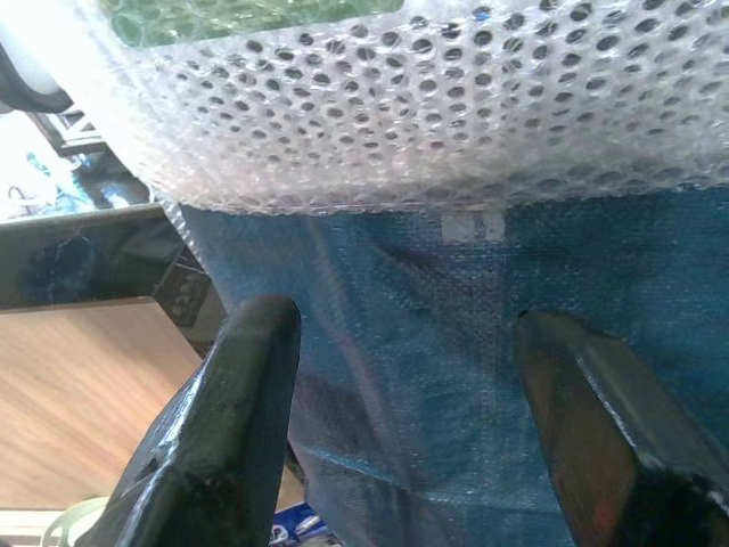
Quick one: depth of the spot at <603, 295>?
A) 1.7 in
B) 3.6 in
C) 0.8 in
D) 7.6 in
D)
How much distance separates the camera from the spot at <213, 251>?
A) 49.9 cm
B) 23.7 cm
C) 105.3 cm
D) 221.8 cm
B)
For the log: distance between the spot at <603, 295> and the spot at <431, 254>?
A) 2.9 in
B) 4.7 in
A)
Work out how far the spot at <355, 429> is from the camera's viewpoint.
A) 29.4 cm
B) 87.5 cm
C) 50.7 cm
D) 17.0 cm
A)
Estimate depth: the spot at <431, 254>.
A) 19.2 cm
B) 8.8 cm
A)
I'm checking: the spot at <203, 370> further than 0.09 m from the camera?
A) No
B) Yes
A)
